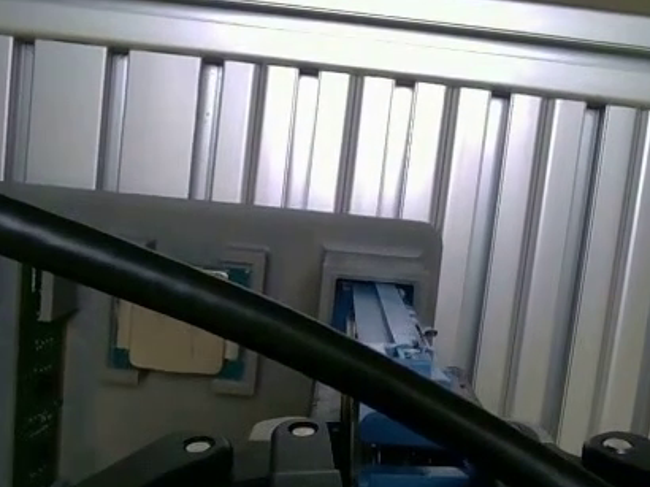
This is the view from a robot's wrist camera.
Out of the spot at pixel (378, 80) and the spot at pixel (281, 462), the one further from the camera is the spot at pixel (378, 80).
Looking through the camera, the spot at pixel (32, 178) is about 26.0 cm away.
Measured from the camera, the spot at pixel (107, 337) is 25.6 cm away.
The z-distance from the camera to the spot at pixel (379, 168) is 25.8 cm.
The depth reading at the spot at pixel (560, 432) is 26.6 cm.
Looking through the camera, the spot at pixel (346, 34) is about 25.4 cm away.
